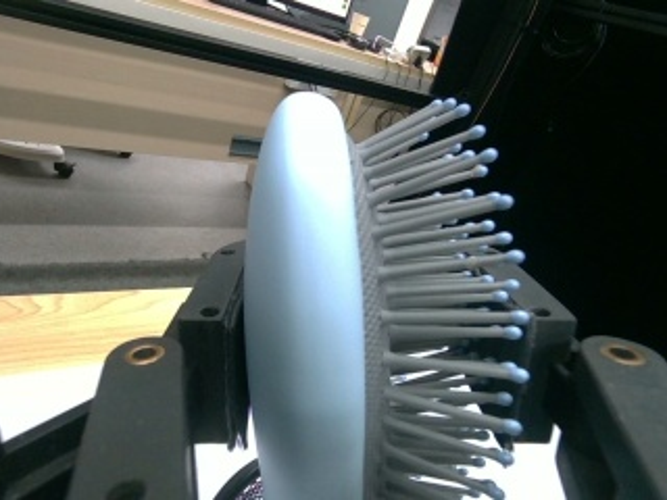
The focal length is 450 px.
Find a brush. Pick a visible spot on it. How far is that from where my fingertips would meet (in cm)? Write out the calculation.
Where the fingertips would meet: pixel (347, 279), depth ≈ 11.4 cm
Brush: pixel (390, 436), depth ≈ 8.2 cm
Ahead = object depth − fingertip depth = 8.2 − 11.4 = -3.2 cm
Right of the fingertips ≈ 0.5 cm
Down from the fingertips ≈ 2.6 cm
Total distance = √(ahead² + right² + down²) = √((-3.2)² + 0.5² + 2.6²) = 4.2 cm
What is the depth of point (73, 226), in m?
1.445
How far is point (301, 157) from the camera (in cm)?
7.6
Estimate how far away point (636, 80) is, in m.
1.098
